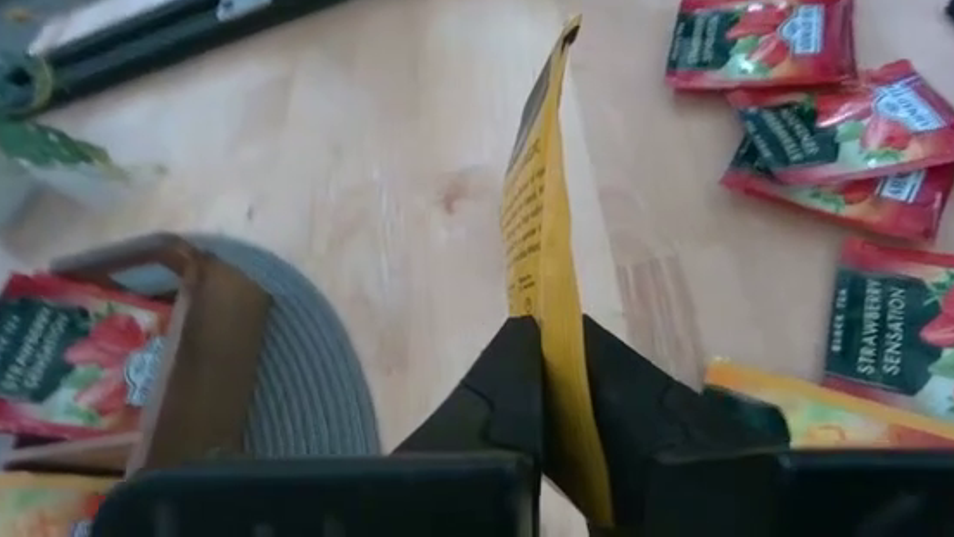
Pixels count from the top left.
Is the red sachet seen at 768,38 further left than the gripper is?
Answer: No
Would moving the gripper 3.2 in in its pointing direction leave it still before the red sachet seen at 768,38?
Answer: Yes
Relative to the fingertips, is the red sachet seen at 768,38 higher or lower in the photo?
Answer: Higher
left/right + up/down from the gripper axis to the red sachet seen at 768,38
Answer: Right by 4.6 in, then up by 2.1 in
